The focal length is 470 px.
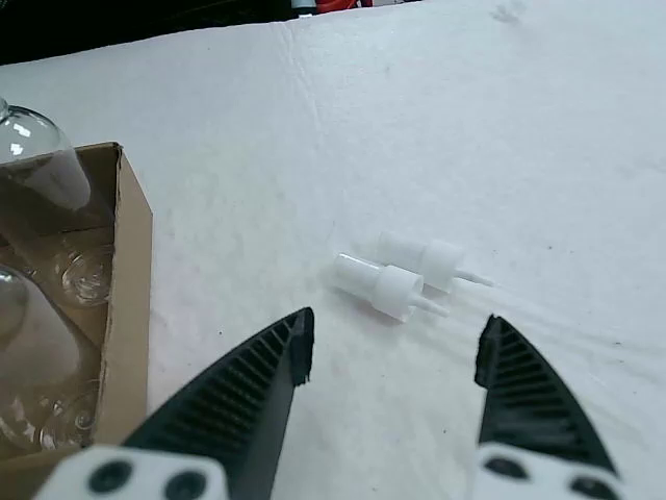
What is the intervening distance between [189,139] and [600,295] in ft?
0.833

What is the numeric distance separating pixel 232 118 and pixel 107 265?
13.3 cm

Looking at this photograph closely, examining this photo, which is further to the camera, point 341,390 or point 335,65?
point 335,65

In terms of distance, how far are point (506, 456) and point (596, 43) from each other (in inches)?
14.66

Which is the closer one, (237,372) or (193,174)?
(237,372)

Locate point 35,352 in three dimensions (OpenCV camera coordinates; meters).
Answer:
(-0.093, 0.034, 0.152)

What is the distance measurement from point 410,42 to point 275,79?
11.1 centimetres

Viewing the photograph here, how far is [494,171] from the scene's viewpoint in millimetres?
276

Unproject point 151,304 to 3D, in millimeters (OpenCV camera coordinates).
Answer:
(-86, 29, 233)

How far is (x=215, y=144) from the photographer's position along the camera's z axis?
30.7cm

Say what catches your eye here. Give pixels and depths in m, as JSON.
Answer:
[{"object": "desk", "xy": [520, 125], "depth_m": 0.300}]

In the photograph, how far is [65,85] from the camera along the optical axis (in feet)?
1.194

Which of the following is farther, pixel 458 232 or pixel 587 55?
pixel 587 55

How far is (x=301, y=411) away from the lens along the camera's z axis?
197 mm

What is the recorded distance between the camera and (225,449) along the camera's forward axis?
8.2 cm

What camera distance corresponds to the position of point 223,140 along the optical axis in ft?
1.014

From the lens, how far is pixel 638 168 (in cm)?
27.1

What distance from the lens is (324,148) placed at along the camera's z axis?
298mm
